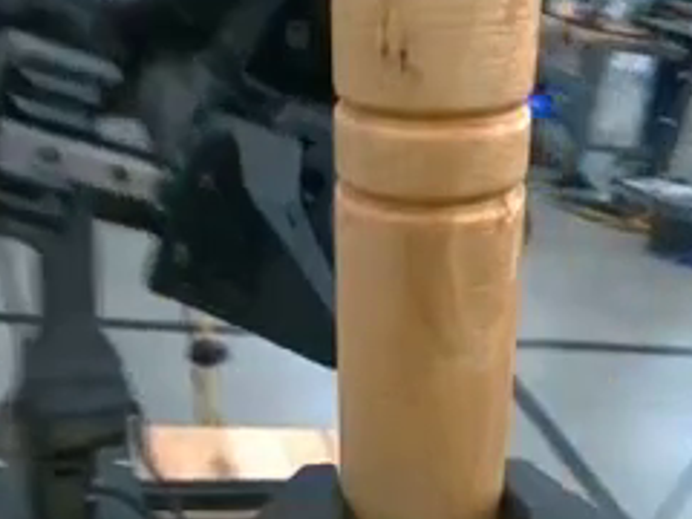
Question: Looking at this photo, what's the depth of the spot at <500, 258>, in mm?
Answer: About 85 millimeters

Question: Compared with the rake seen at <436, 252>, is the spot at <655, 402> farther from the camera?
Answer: Yes

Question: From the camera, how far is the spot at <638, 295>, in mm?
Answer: About 4047 millimeters

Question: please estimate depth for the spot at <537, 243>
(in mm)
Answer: About 4482 millimeters

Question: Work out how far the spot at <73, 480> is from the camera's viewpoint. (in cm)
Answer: About 68.8 centimeters

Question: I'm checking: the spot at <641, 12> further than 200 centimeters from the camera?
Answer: Yes

